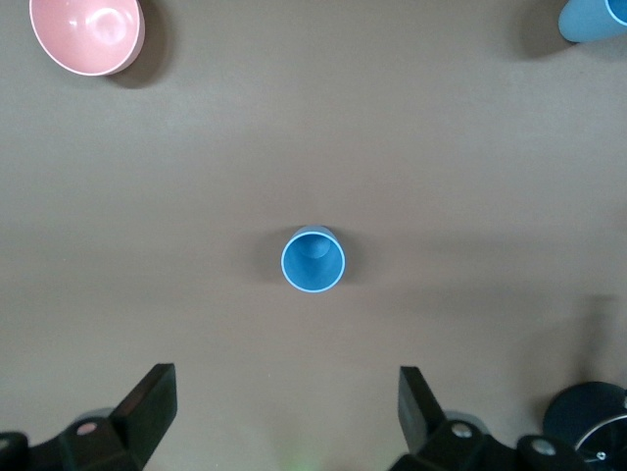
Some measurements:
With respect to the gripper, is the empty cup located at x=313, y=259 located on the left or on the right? The lateral correction needed for the empty cup located at x=313, y=259 is to the right.
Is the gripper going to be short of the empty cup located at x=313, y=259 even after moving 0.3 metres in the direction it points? yes
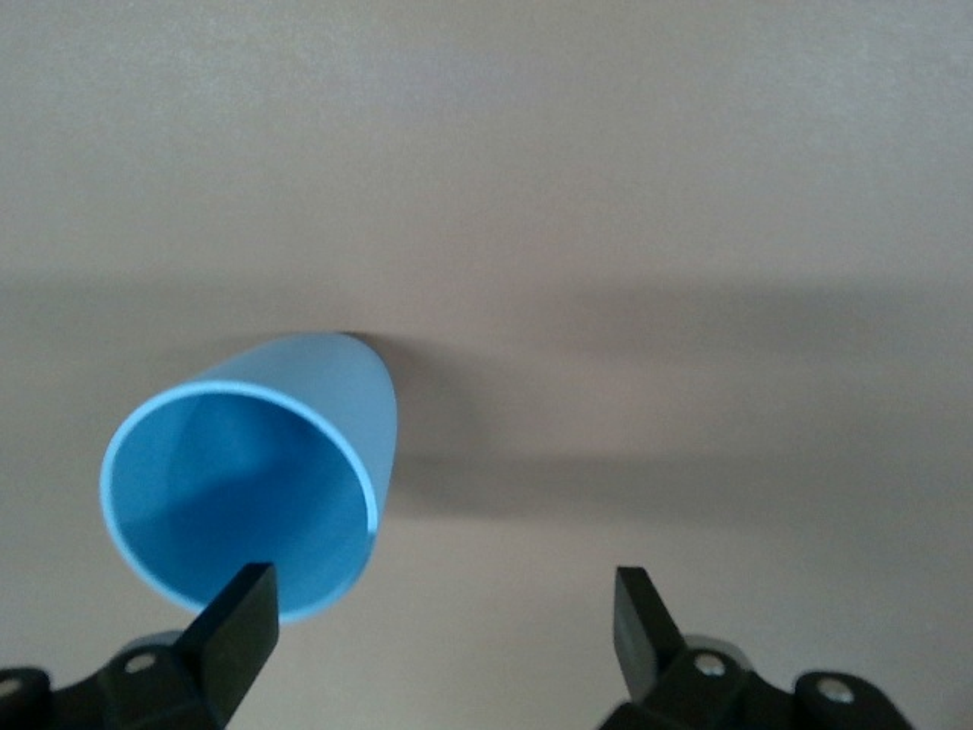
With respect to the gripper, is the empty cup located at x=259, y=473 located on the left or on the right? The lateral correction needed for the empty cup located at x=259, y=473 is to the left.
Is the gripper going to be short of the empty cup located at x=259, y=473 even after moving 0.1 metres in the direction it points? no
